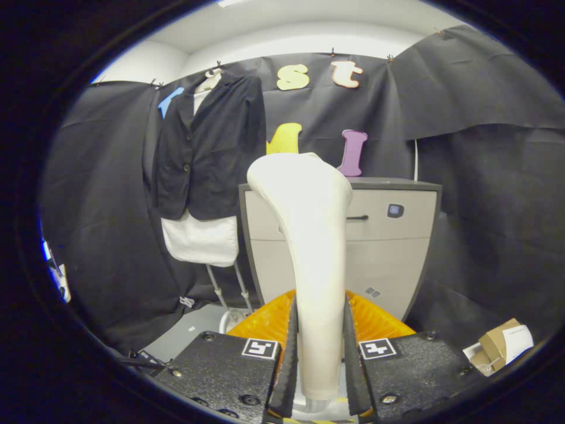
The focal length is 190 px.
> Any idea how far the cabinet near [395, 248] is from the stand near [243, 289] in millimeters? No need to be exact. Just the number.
665
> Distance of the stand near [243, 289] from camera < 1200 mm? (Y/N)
Y.
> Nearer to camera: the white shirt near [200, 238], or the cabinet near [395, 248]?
cabinet
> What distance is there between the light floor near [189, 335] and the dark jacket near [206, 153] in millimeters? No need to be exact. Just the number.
1314
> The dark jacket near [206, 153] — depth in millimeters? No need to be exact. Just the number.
554
